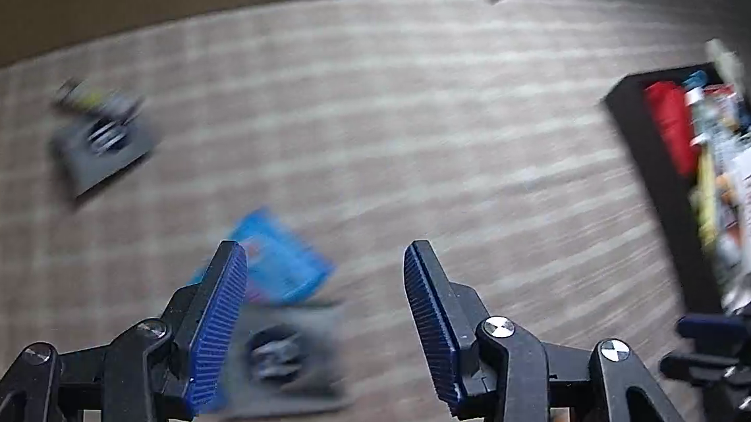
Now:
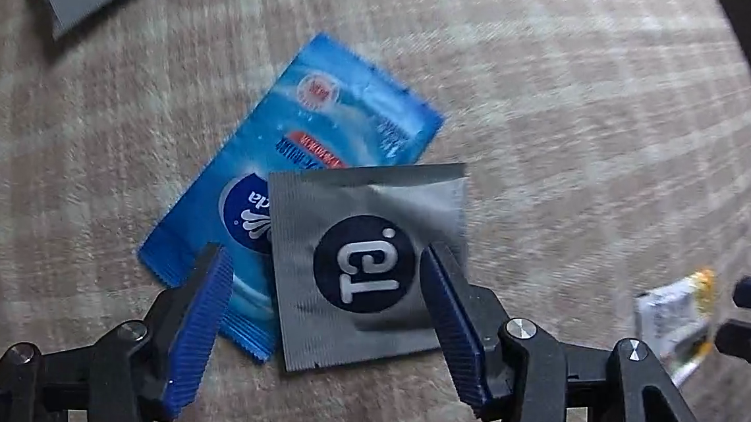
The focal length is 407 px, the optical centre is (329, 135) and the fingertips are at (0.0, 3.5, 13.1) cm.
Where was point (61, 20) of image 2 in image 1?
[80, 179]
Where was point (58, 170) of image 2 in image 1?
[83, 282]
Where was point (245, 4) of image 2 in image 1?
[212, 181]
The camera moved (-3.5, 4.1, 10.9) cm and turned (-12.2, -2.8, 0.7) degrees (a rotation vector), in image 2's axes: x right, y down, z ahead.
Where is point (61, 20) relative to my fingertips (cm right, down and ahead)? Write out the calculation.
In image 1: (80, 179)
Lens distortion: too large to triangulate
Depth ~ 19.7 cm
Right of the camera ~ -15.9 cm
Down from the camera ~ -6.9 cm
From the fingertips = (right, down, depth) - fingertips = (-15.9, -6.9, 19.7) - (0.0, 3.5, 13.1) = (-15.9, -10.4, 6.6) cm
Would the fingertips close on that exact spot? no
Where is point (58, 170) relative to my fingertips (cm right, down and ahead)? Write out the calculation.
In image 1: (83, 282)
Lens distortion: too large to triangulate
Depth ~ 18.1 cm
Right of the camera ~ -14.4 cm
Down from the camera ~ 1.9 cm
From the fingertips = (right, down, depth) - fingertips = (-14.4, 1.9, 18.1) - (0.0, 3.5, 13.1) = (-14.4, -1.6, 5.0) cm
Would the fingertips close on that exact spot? no
